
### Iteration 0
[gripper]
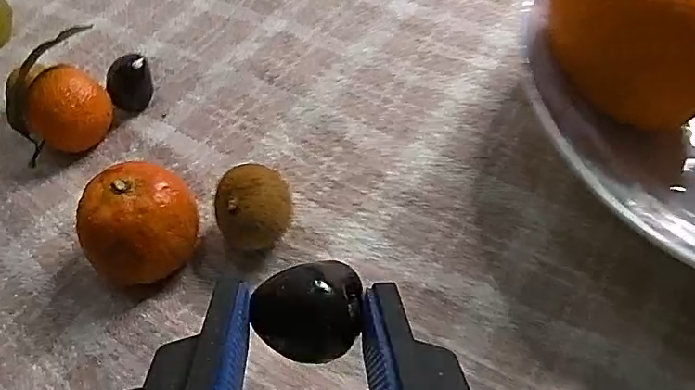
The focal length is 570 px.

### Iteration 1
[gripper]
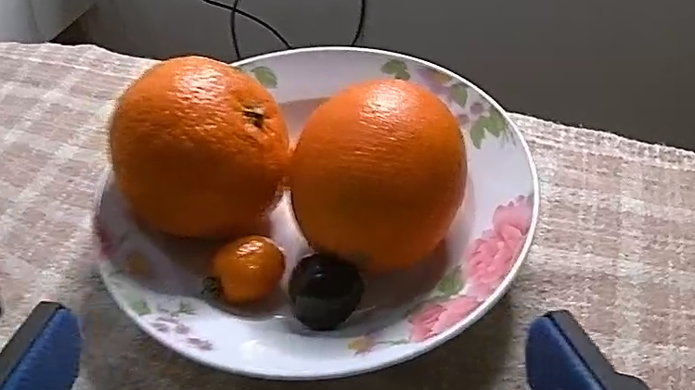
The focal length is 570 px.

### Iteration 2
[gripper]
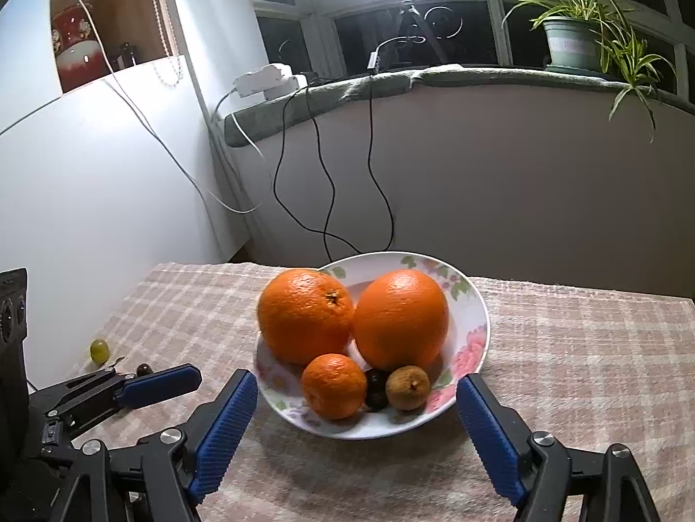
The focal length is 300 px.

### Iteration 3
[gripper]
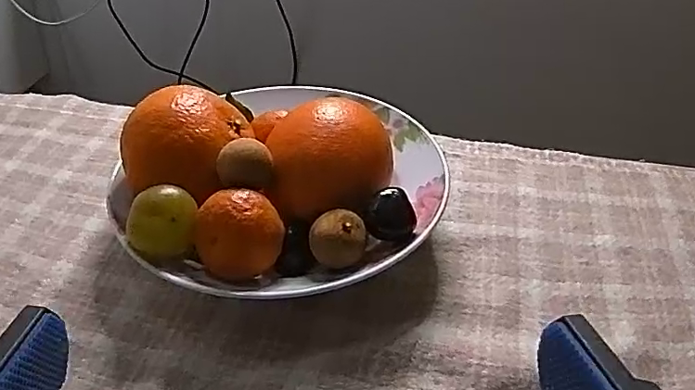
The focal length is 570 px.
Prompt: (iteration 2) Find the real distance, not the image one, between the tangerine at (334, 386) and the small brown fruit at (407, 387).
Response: It's about 1.6 inches.

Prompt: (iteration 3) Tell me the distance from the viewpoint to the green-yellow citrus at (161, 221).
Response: It's roughly 9.6 inches from the lens.

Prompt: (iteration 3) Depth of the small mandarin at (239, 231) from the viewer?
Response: 9.2 inches.

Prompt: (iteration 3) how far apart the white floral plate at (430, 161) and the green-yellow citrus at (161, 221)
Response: Roughly 5.7 inches in a straight line.

